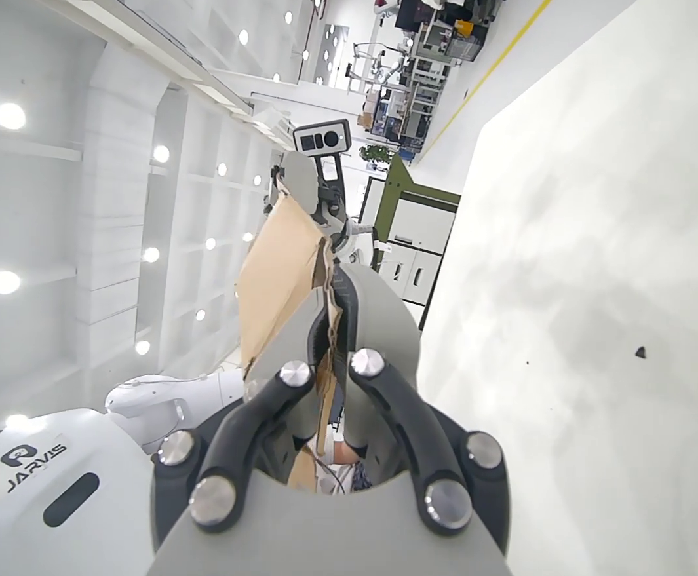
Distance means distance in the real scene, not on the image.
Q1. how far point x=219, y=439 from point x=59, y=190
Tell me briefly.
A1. roughly 16 feet

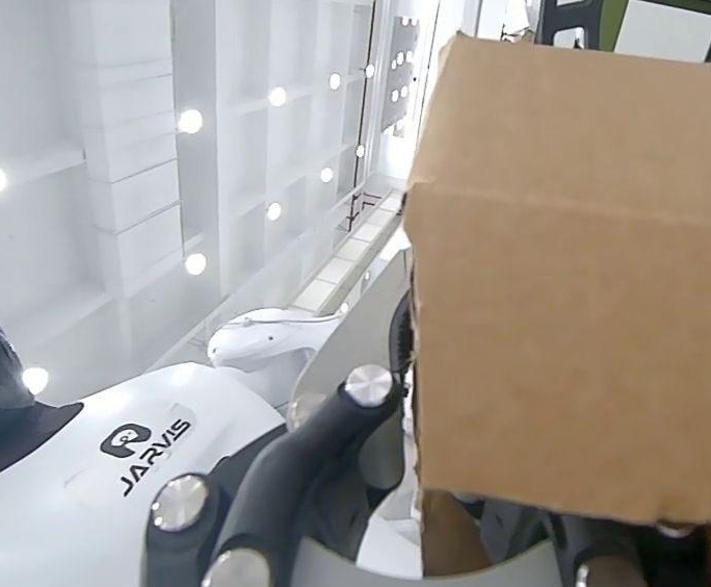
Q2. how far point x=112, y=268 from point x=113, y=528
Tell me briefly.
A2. roughly 16 feet

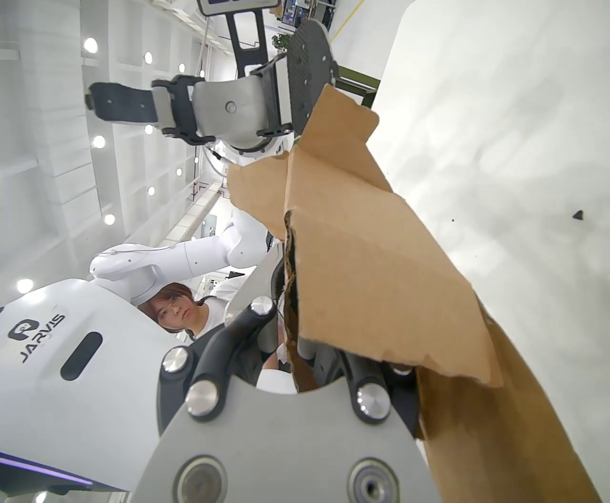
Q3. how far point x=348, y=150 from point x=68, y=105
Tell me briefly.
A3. roughly 16 feet

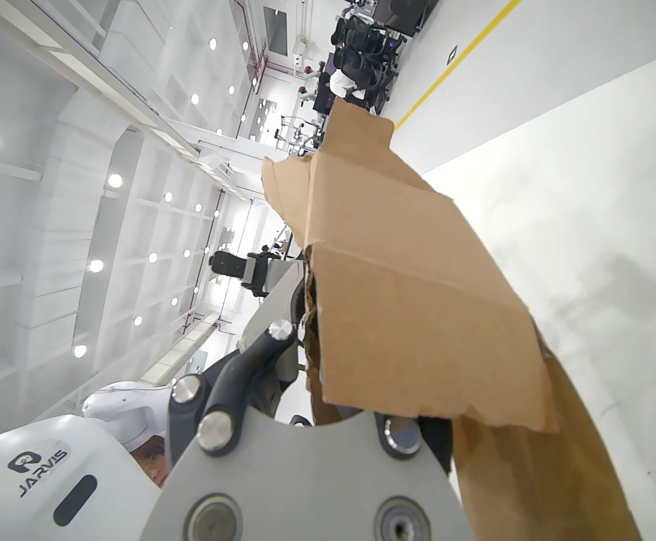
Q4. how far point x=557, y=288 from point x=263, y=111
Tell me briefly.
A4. roughly 22 feet

